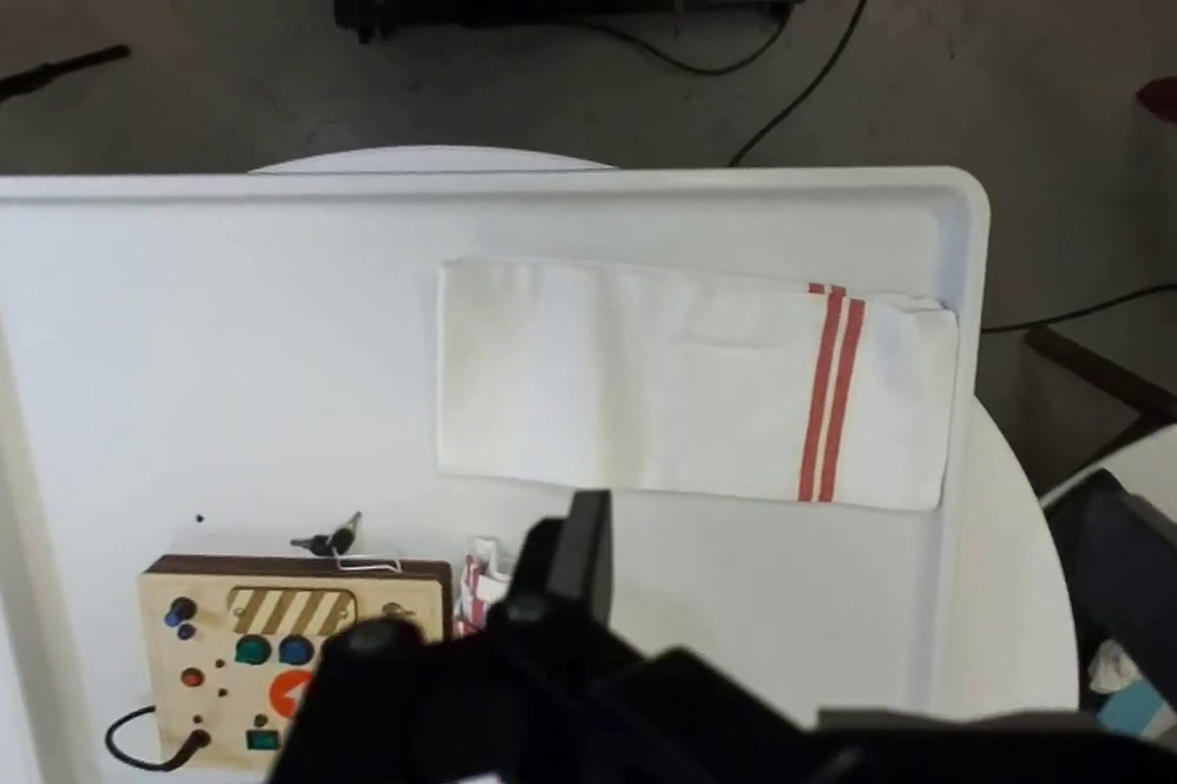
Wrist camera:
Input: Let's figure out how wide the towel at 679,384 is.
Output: 0.149 m
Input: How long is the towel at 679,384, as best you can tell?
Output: 0.332 m
